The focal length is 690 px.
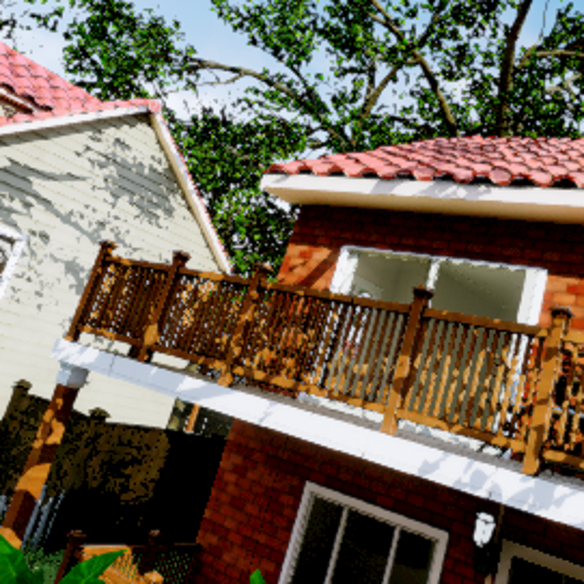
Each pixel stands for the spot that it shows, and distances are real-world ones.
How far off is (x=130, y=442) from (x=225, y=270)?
6.33m

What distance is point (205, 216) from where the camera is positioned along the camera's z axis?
63.0 feet

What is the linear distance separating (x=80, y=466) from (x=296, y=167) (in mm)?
7678

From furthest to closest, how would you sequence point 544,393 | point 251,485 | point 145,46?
point 145,46
point 251,485
point 544,393

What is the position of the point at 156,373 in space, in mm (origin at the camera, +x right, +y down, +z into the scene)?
(-1161, 695, 6651)

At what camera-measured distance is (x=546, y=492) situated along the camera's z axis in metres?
4.18

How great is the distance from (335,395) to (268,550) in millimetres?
4315

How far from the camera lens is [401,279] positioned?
12327mm

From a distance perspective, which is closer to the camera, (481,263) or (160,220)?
(481,263)

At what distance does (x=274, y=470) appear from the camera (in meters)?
9.29

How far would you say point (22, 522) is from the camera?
24.6 ft

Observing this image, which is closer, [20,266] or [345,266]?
[345,266]

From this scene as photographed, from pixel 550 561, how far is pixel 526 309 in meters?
2.58

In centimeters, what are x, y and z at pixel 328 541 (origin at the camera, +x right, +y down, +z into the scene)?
(71, 400, 1185)

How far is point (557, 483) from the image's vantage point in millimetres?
4244

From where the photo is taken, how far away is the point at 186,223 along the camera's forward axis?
62.7ft

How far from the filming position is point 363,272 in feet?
37.9

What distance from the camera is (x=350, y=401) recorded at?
5328mm

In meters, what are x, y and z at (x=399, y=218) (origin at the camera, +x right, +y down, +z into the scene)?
(1.49, -1.01, 9.13)

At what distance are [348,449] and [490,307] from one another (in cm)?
987

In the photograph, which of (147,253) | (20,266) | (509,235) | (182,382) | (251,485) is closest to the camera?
(182,382)

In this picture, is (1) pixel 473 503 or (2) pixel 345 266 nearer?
(1) pixel 473 503

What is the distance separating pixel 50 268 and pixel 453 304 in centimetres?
917
